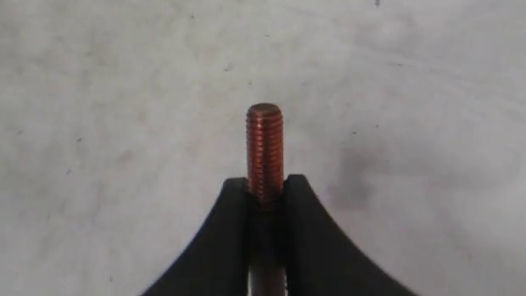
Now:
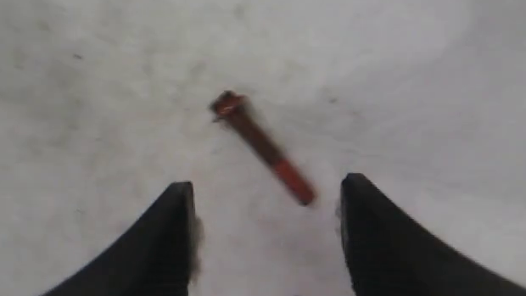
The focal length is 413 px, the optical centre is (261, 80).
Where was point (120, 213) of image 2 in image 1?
[126, 148]
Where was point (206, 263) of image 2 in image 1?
hidden
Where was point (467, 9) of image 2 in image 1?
out of view
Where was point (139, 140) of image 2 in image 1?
[138, 61]
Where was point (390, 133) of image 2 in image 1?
[459, 27]
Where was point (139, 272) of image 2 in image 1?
on the gripper
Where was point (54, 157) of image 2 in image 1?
[43, 88]
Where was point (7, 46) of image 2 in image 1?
out of view
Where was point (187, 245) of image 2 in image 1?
on the gripper
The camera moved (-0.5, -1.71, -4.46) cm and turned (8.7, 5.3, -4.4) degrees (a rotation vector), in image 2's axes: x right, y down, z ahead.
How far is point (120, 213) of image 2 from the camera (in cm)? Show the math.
In image 1: (126, 148)
Lens distortion: small
With the camera's turn undone = (126, 148) rotated by (-8.7, -5.3, 4.4) degrees = (69, 205)
Disparity in x = 69 − 120 = -51 px
Pixels from centre = 69 − 261 = -192 px
Depth = (focal length × move right − pixels from centre × move ahead) / disparity = (413 × (-0.5) − (-192) × (-4.46)) / (-51) = (-206.5 − 856.32) / (-51) = -1062.82 / (-51) = 20.8 cm
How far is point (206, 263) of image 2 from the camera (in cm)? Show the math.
In image 1: hidden, so can't triangulate
Estimated depth ≈ 20.5 cm
